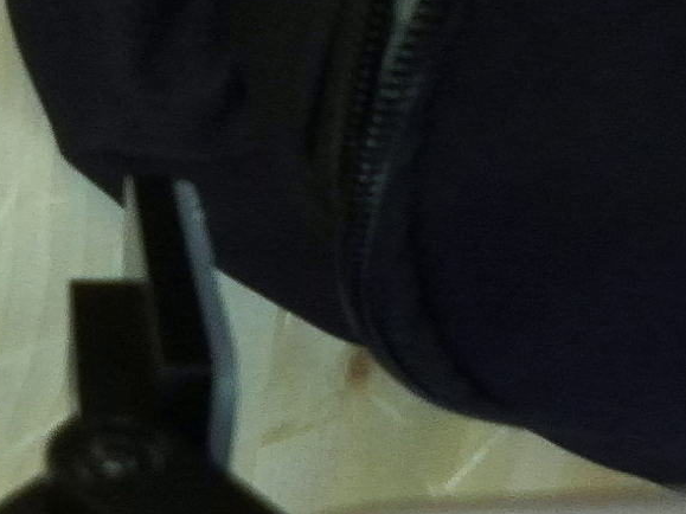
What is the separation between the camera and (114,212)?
0.268 m

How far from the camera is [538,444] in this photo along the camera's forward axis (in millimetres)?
444

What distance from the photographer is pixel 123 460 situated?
0.103 metres

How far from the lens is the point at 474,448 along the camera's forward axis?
1.378 ft

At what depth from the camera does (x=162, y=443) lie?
0.105 metres

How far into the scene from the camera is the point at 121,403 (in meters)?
0.112

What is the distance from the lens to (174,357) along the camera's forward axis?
11.1 centimetres
